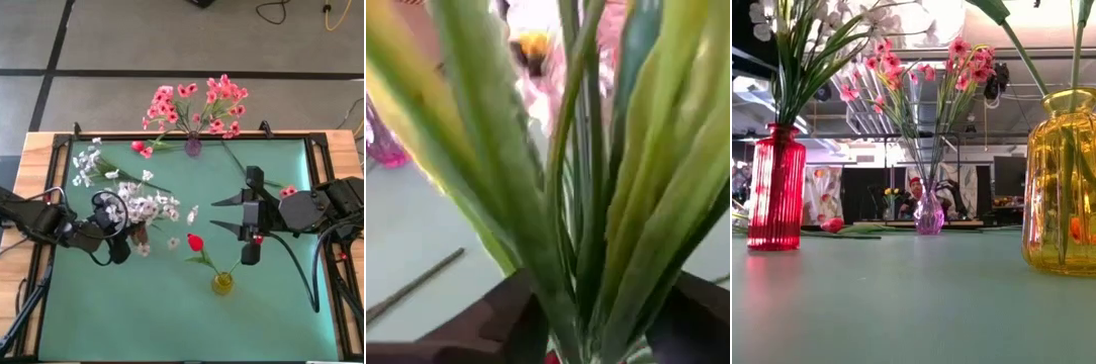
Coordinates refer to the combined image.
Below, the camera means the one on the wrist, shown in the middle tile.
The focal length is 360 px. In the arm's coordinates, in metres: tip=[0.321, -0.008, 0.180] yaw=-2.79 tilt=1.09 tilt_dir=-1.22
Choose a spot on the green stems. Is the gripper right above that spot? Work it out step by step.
Green stems: at (592, 223)
Spot straight below the gripper: (601, 267)
Gap right in the image ≈ -0.004 m
Gap up in the image ≈ -0.008 m, ignoring height (the point only appears above the landing spot because of the viewpoint)
Image right, in the arm's axes = (cos(yaw), sin(yaw)) = (cos(-2.79), sin(-2.79)) = (-0.939, -0.344)
Image up, in the arm's axes = (-sin(yaw), cos(yaw)) = (0.344, -0.939)
Move = gap right · image right + gap up · image up = -0.004 · (-0.939, -0.344) + (-0.008) · (0.344, -0.939) = (0.001, 0.009) m
New position = tip + move = (0.321, -0.008) + (0.001, 0.009) = (0.322, 0.001) m
Distance to move = √(0.001² + 0.009²) = 0.009 m
Lined up (within 0.02 m)? 0.009 < 0.02, so yes
